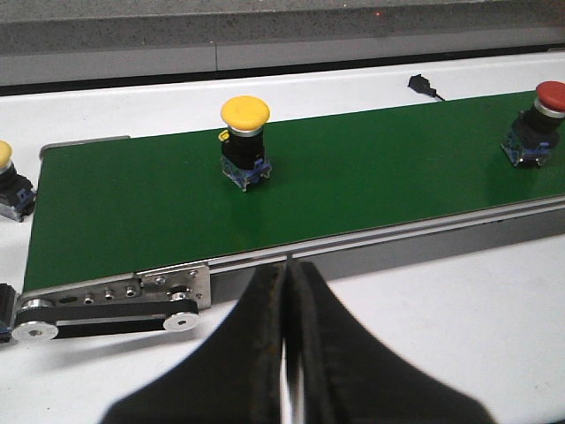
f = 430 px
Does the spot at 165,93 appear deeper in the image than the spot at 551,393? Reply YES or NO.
YES

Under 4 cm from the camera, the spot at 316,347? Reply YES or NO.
NO

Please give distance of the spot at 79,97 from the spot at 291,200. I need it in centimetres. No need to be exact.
35

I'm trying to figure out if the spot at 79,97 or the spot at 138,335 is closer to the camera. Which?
spot at 138,335

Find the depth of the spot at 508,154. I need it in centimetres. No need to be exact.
42

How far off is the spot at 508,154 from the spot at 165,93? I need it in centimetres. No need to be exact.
41

